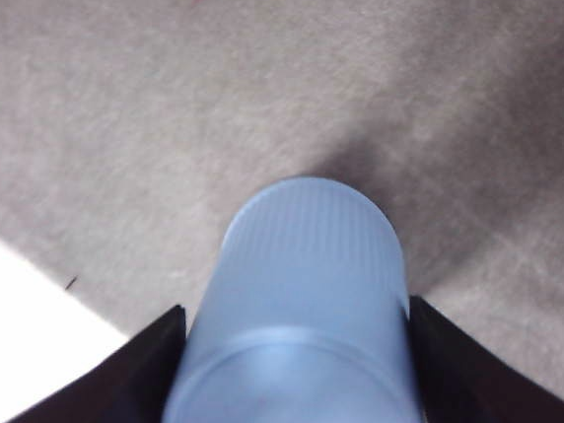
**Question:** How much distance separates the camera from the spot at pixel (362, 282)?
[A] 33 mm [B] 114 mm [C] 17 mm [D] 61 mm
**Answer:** [B] 114 mm

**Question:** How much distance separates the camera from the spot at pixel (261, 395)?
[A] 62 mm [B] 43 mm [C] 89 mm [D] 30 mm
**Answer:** [C] 89 mm

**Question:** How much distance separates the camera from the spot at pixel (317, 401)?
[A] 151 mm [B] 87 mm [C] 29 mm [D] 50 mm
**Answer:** [B] 87 mm

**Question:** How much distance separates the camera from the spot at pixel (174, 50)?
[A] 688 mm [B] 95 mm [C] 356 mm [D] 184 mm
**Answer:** [D] 184 mm

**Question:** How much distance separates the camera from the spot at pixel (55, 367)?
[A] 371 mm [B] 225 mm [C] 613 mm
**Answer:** [B] 225 mm

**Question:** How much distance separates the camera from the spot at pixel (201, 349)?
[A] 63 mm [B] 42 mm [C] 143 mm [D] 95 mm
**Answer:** [D] 95 mm

